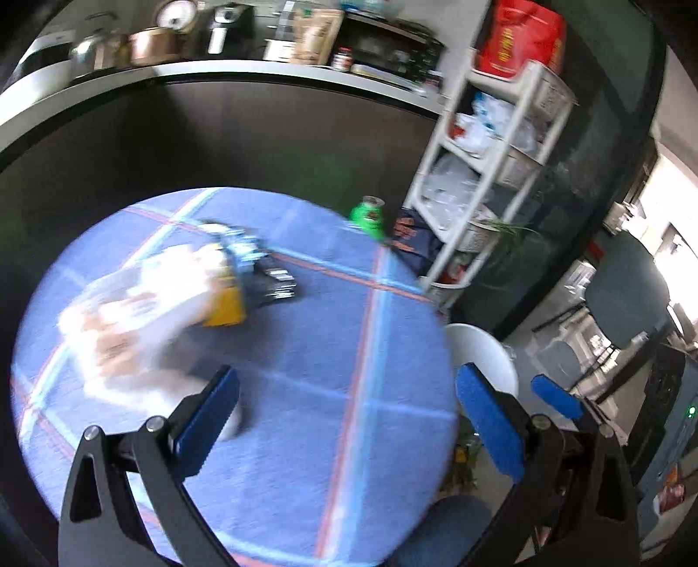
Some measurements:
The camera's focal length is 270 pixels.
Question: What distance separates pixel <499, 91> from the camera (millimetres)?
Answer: 562 mm.

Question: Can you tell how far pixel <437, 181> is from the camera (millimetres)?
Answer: 960 mm.

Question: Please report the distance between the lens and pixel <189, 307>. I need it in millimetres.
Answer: 180 mm.

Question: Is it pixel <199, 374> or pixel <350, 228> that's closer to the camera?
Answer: Pixel <199, 374>.

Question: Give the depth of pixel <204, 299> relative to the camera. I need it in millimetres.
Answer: 195 mm.

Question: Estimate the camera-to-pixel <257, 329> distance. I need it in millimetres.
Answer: 256 mm.

